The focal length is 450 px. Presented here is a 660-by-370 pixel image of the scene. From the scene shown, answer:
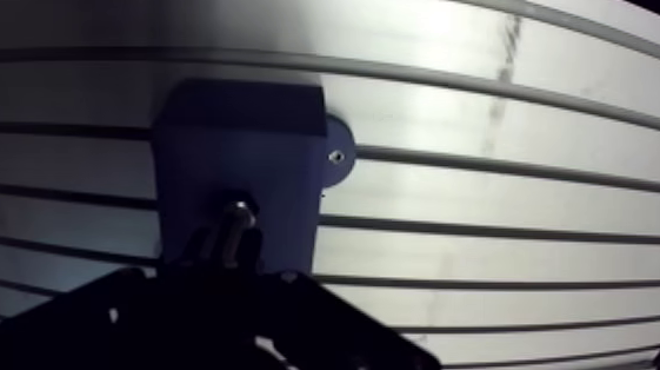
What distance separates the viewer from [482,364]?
381mm

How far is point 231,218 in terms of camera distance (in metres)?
0.17

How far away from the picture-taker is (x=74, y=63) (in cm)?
22.7

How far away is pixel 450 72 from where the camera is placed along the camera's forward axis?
0.793ft

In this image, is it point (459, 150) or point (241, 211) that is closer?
point (241, 211)

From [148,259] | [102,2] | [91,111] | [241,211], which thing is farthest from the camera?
[148,259]

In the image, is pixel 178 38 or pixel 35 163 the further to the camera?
pixel 35 163

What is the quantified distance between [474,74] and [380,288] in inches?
6.45

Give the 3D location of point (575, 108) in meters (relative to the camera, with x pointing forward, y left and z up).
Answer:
(0.258, -0.159, 0.049)

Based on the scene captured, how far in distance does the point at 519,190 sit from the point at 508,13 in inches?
4.61

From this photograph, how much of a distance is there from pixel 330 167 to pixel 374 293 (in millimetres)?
116

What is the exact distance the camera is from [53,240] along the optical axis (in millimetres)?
289

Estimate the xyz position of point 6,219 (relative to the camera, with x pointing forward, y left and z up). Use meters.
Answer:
(0.279, 0.246, -0.026)

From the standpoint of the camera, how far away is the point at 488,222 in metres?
0.29

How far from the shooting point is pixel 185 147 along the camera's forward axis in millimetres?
183

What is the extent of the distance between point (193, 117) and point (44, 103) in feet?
0.43

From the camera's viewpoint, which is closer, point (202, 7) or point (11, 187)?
point (202, 7)

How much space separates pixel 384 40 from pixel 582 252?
0.23 meters

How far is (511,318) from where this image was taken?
34.6cm

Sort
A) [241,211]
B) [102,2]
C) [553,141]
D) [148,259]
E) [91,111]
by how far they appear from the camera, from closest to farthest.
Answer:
[241,211] → [102,2] → [91,111] → [553,141] → [148,259]

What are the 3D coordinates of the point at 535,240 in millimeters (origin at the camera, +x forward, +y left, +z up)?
(306, -152, -41)

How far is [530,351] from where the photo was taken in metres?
0.37

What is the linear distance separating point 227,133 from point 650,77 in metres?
0.27
